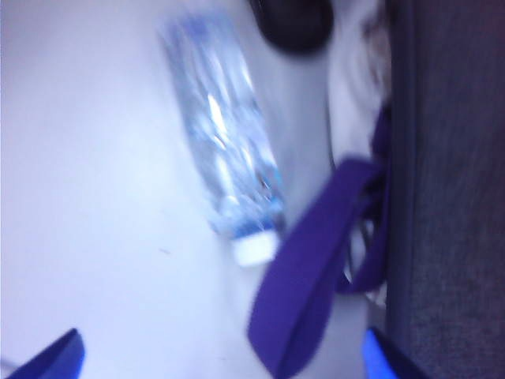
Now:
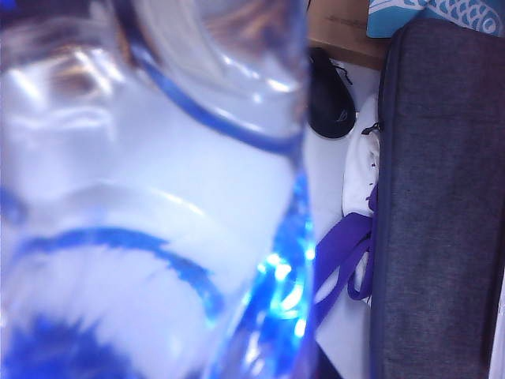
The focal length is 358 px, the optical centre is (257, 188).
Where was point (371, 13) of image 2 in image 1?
out of view
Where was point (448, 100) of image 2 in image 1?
out of view
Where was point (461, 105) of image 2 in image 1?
out of view
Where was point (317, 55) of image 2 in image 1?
out of view
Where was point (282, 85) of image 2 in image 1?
out of view
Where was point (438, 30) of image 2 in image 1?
out of view
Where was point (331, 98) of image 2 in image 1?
out of view
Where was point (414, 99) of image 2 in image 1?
out of view
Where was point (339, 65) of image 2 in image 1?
out of view
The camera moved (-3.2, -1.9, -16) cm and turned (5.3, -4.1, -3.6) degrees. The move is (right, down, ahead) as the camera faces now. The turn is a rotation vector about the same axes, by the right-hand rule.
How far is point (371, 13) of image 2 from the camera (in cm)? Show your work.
Same point in image 1: out of view, so can't triangulate
Depth by eye ≈ 45.8 cm
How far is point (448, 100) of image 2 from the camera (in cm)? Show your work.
Same point in image 1: out of view, so can't triangulate
Depth by eye ≈ 37.0 cm
